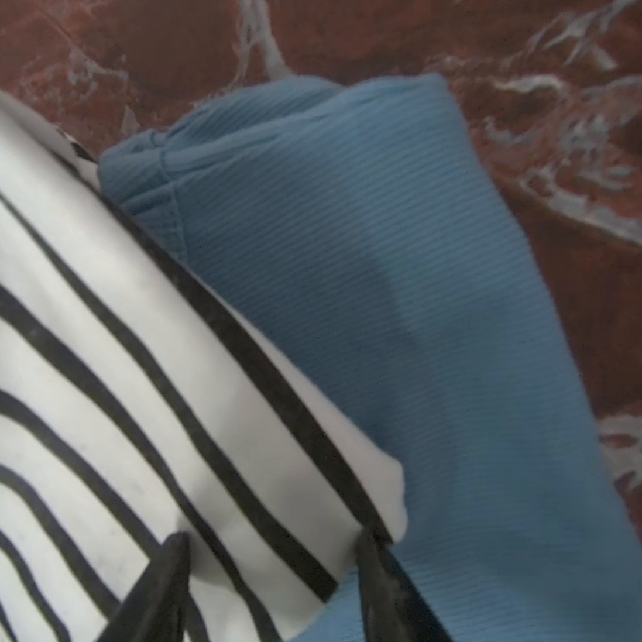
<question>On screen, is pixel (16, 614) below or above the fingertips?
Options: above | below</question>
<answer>below</answer>
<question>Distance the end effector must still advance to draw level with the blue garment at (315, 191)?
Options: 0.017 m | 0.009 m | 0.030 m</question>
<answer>0.030 m</answer>
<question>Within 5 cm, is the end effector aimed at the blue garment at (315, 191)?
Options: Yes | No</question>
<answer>No</answer>
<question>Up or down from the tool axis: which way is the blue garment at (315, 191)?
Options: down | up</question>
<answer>up</answer>
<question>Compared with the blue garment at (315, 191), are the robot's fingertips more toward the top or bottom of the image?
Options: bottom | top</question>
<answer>bottom</answer>
